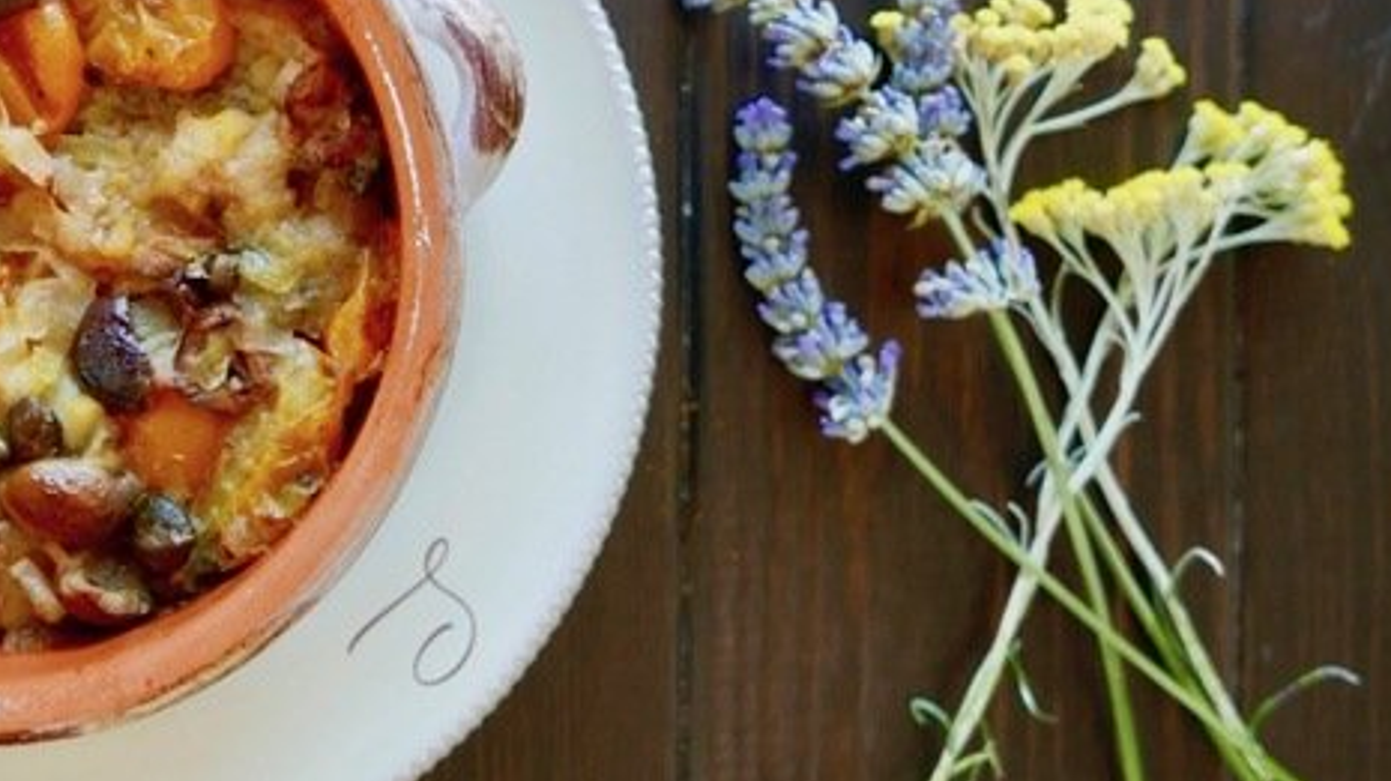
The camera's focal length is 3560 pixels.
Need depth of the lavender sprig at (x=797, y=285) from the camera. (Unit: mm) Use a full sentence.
The camera sees the lavender sprig at (x=797, y=285) at a depth of 651 mm.
